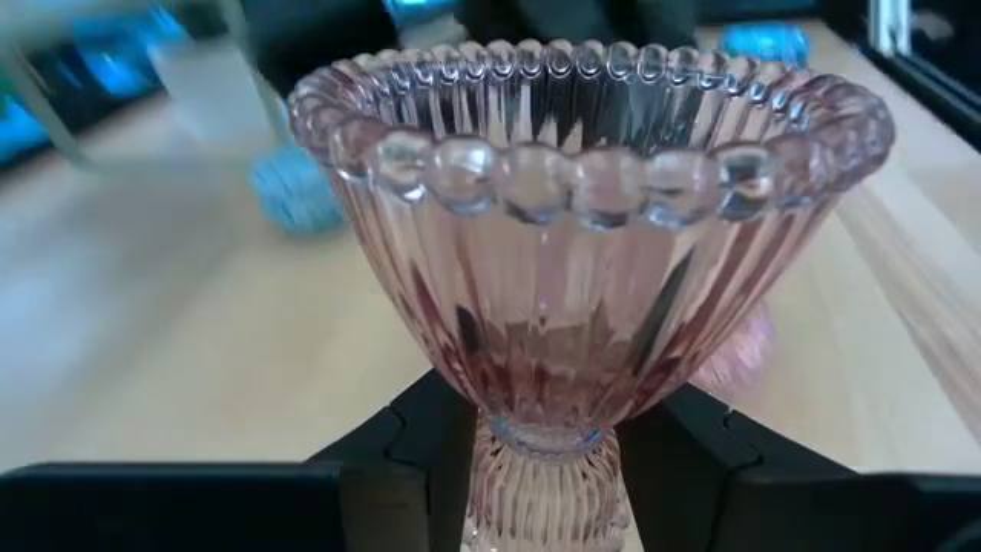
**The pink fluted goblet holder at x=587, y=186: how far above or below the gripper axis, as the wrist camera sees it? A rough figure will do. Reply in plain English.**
Looks like 5 centimetres up.

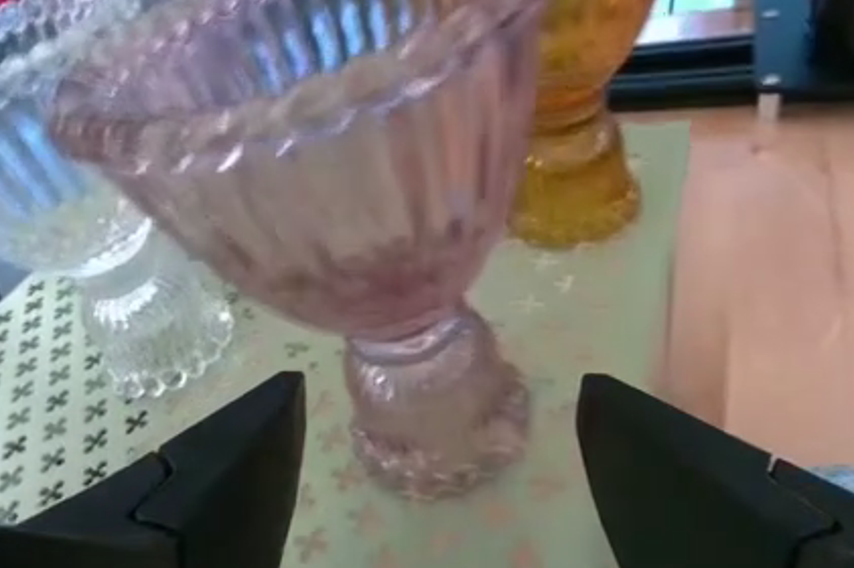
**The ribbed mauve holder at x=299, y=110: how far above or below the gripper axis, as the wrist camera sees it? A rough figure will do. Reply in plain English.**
Looks like 5 centimetres up.

